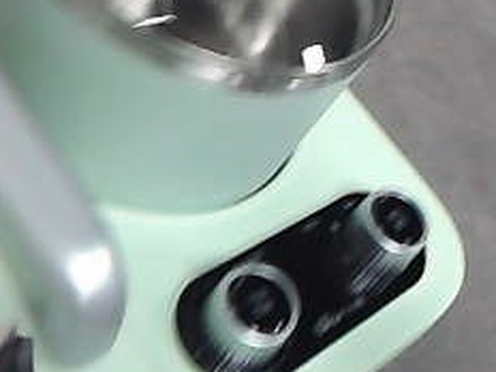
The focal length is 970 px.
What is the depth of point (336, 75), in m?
0.36
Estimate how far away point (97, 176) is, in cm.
37.0
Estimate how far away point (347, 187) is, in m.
0.45
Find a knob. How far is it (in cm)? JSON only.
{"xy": [253, 306], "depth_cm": 36.0}
